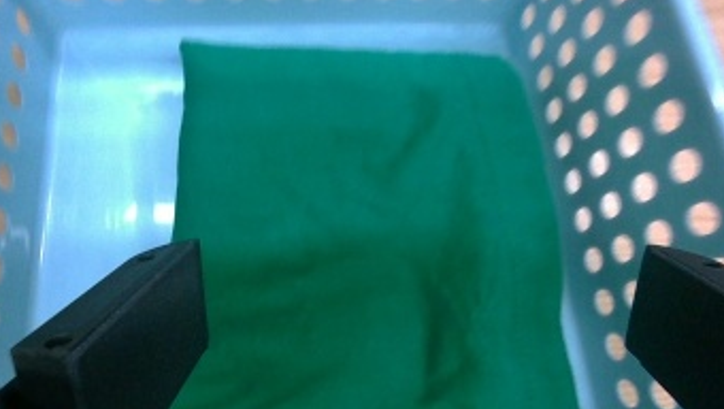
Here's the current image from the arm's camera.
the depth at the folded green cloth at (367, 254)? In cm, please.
15.4cm
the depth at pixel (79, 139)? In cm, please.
18.0cm
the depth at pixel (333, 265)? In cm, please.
15.0cm
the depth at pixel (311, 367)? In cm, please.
13.9cm
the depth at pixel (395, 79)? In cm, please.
17.5cm
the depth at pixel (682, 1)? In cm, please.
12.5cm
